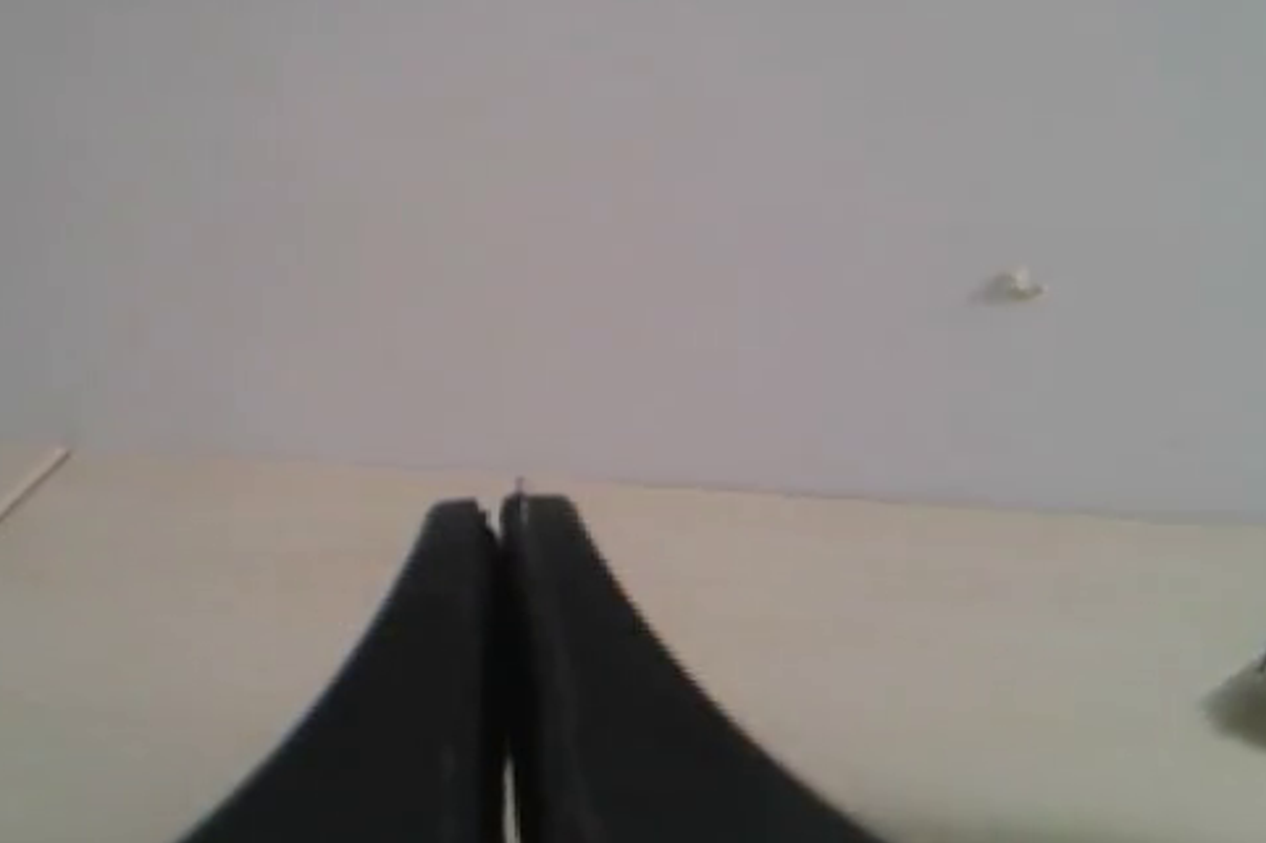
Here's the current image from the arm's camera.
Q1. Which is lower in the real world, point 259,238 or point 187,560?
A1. point 187,560

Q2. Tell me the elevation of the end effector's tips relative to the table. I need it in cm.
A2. 25.5

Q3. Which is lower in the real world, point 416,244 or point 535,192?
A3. point 416,244

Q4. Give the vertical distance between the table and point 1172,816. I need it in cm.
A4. 0.0

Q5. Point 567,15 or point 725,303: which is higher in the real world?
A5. point 567,15

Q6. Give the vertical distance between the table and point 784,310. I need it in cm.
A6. 11.1

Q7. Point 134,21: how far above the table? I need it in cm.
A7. 25.5

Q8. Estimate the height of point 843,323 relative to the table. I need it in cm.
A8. 10.5

